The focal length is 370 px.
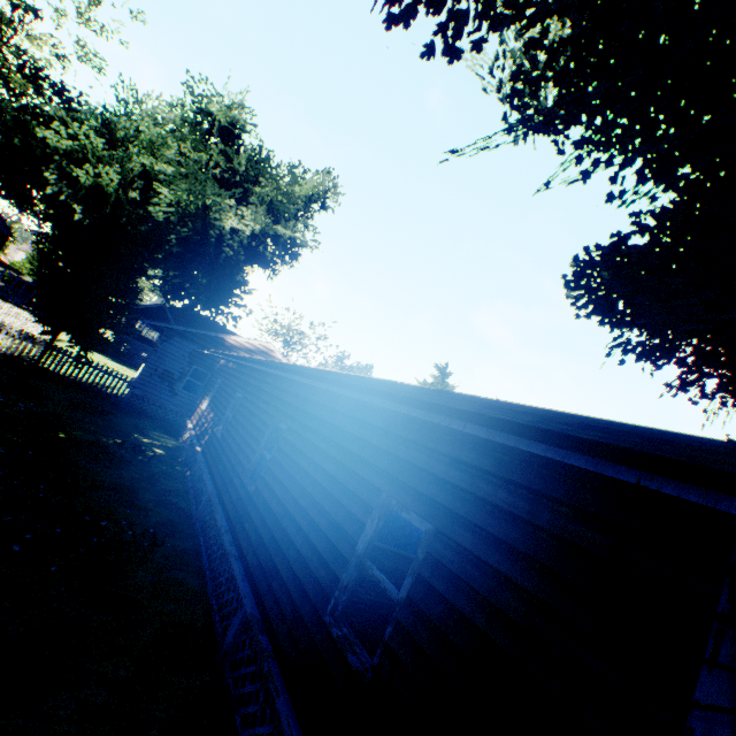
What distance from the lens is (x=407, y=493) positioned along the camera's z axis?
169 inches

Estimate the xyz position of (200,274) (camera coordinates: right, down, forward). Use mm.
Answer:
(-16681, -9344, 36688)

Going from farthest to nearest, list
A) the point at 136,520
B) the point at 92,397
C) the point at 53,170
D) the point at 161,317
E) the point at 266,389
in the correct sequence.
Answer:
1. the point at 161,317
2. the point at 53,170
3. the point at 92,397
4. the point at 266,389
5. the point at 136,520

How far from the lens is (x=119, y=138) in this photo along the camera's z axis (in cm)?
3056

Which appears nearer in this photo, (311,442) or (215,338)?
(311,442)

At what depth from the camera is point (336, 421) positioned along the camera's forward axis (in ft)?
21.4

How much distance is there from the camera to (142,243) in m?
14.7

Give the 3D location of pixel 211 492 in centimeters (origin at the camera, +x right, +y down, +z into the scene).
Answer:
(-414, 329, 970)

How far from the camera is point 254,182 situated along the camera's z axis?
3984cm

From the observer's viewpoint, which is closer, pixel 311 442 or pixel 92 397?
pixel 311 442

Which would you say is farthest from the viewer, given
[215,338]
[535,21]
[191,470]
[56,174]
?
[56,174]

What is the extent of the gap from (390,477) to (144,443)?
45.8ft

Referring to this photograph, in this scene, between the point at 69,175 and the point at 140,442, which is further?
the point at 69,175

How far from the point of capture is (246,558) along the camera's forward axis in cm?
661

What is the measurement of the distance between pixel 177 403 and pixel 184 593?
15380mm

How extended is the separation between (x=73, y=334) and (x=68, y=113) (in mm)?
24366

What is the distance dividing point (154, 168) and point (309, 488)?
1500 inches

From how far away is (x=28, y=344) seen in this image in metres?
17.2

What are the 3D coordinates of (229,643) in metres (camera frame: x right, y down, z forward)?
(-2.15, 4.28, 5.72)

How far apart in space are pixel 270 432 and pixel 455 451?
5.88 m

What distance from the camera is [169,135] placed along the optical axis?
105ft

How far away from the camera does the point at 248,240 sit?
3591 cm

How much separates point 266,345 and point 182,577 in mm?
16344
